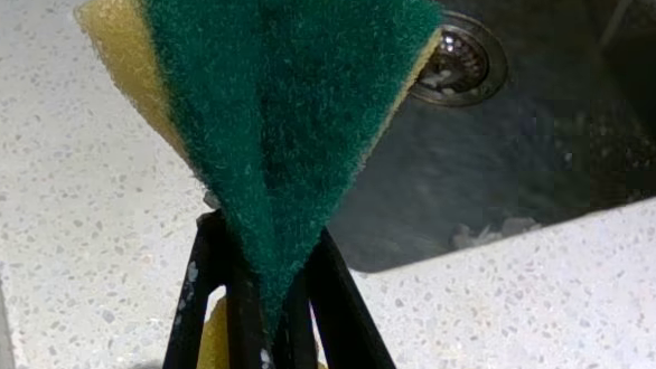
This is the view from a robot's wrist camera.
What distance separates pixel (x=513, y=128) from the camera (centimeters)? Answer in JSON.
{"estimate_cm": 67.4}
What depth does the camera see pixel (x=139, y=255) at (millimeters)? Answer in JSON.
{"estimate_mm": 302}
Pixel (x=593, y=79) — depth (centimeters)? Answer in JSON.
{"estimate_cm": 71.1}
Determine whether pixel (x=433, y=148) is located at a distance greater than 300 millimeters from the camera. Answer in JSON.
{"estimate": true}
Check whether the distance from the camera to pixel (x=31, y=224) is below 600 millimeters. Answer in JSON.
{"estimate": true}
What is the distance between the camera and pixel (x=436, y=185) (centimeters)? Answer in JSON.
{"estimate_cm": 62.9}
